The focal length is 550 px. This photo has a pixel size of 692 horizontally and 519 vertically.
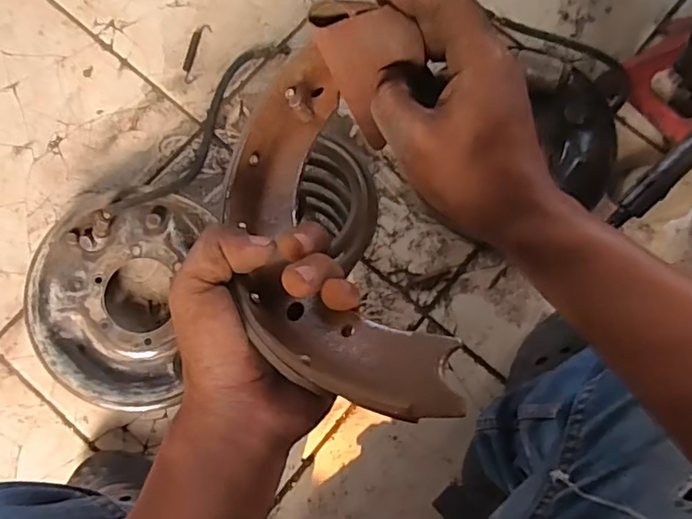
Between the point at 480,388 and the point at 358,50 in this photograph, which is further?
the point at 480,388

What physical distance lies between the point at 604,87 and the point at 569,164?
16.4cm

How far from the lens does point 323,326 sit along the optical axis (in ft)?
0.83

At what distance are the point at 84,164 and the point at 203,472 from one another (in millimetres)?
632

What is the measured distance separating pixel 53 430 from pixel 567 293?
66.0 cm

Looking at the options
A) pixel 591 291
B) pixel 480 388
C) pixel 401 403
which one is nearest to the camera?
pixel 401 403

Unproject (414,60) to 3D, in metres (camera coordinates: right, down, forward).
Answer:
(0.037, -0.108, 0.303)

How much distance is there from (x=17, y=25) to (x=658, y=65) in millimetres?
897

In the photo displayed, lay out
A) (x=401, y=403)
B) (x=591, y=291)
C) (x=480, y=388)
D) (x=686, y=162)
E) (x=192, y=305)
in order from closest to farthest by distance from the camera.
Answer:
(x=401, y=403) → (x=192, y=305) → (x=591, y=291) → (x=686, y=162) → (x=480, y=388)

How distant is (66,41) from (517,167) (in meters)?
0.76

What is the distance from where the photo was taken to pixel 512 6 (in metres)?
0.84

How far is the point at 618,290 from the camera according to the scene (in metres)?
0.26

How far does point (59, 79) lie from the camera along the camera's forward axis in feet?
2.51

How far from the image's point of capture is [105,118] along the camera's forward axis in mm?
760

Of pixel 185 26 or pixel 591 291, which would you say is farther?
pixel 185 26

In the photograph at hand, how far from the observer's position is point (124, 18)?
790 mm

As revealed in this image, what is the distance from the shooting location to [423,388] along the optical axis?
21.8 cm

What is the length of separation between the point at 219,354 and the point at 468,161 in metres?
0.14

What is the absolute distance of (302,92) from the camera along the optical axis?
1.072ft

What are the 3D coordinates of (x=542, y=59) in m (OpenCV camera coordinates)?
(0.253, -0.259, 0.731)

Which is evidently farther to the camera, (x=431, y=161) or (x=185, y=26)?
(x=185, y=26)

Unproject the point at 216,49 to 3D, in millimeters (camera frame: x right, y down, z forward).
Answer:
(-187, -304, 793)

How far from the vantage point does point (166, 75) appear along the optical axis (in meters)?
0.78
